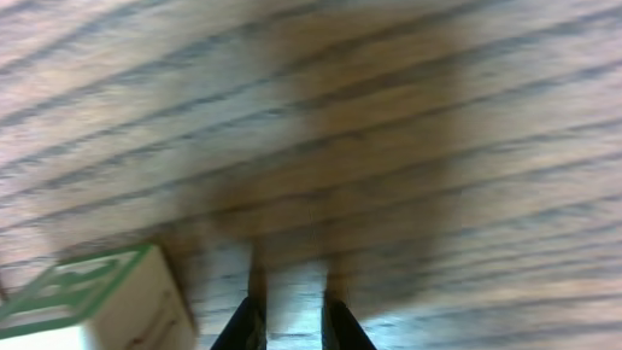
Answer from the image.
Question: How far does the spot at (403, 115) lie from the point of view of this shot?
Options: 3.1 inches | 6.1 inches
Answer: 3.1 inches

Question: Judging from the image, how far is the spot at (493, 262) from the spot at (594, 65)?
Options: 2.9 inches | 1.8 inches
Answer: 1.8 inches

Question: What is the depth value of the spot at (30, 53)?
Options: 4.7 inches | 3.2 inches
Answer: 3.2 inches

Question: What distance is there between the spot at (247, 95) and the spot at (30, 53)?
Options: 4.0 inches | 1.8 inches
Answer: 1.8 inches

